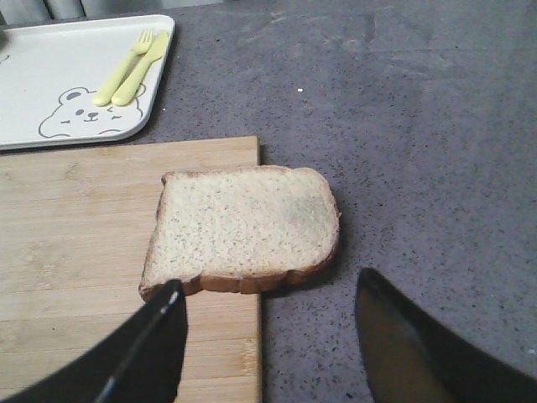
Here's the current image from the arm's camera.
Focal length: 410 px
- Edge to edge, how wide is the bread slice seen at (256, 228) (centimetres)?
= 13.4
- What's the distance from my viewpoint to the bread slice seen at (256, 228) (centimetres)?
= 29.8
